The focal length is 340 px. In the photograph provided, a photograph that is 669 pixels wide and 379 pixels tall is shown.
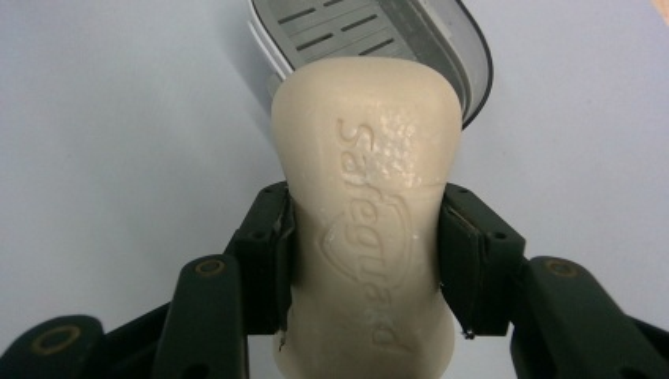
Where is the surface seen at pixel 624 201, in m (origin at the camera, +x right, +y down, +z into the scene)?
(0.188, 0.008, 0.221)

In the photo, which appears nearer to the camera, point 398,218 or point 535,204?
point 398,218

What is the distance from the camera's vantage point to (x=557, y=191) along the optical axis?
0.711ft

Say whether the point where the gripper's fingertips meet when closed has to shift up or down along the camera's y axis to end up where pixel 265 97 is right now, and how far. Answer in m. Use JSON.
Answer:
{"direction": "up", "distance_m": 0.061}

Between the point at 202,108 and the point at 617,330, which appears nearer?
the point at 617,330

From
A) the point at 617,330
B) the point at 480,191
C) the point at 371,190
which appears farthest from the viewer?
the point at 480,191

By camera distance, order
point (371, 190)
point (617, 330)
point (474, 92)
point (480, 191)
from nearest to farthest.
point (617, 330), point (371, 190), point (474, 92), point (480, 191)

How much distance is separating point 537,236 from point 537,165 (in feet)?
0.147

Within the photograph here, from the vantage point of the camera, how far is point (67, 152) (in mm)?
189

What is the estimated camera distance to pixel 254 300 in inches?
2.77

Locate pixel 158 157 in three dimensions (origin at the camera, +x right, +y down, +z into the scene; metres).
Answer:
(-0.099, -0.018, 0.194)

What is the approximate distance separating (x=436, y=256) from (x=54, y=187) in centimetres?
20.7

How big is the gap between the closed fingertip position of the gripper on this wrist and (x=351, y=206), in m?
0.039

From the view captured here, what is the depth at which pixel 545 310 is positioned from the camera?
0.056m

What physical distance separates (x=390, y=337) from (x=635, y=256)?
22.9 centimetres

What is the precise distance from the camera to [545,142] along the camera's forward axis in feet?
0.718

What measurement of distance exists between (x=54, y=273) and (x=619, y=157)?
13.66 inches

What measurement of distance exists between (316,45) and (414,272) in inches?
4.94

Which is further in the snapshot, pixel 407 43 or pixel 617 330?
pixel 407 43

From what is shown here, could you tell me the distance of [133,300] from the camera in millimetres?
186

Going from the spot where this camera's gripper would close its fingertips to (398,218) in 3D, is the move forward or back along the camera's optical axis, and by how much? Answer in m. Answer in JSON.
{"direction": "back", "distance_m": 0.038}

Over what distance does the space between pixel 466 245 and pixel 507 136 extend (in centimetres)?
17.2

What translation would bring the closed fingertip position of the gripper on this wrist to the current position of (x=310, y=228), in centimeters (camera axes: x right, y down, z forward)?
(-1.4, 0.2, -3.5)

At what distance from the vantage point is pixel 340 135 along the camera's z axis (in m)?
0.072

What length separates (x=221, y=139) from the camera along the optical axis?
19.8 cm

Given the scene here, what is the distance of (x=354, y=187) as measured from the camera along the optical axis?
7.4 cm

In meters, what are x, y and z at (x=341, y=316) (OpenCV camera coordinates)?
(0.002, 0.028, 0.076)
